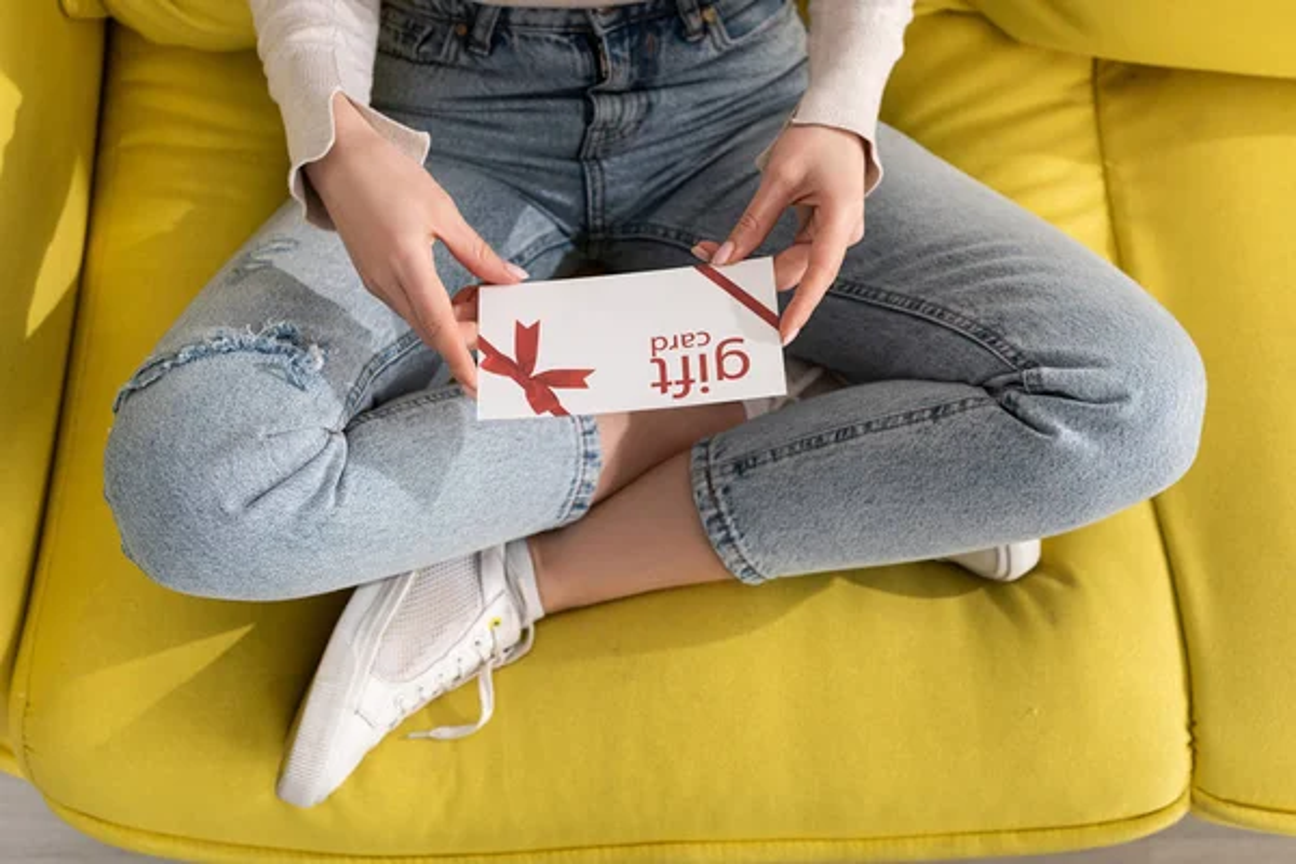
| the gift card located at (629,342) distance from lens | 111.4 cm |
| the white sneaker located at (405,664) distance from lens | 125.3 cm |
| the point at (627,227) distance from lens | 131.2 cm |
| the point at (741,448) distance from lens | 123.9 cm |
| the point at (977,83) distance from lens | 144.5 cm |
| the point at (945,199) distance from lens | 126.8 cm |
